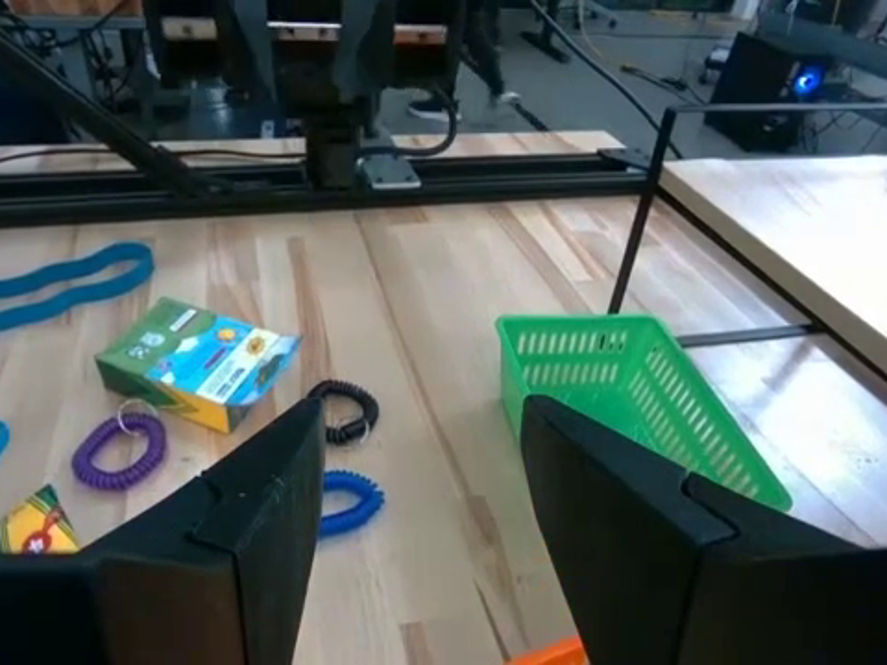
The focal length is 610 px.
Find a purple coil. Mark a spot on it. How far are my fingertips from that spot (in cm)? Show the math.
Where the fingertips would meet: pixel (440, 433), depth: about 10.9 cm
Purple coil: pixel (113, 481), depth: about 33.2 cm
Forward = object depth - fingertip depth = 33.2 - 10.9 = 22.3 cm
Right of the fingertips: about -15.9 cm
Down from the fingertips: about 6.5 cm
Distance = sqrt(forward^2 + right^2 + down^2) = sqrt(22.3^2 + (-15.9)^2 + 6.5^2) = 28.1 cm
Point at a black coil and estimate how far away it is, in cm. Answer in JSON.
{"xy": [342, 435], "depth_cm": 36.7}
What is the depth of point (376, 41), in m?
0.345
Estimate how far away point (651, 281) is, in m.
0.535
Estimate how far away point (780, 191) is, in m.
0.354
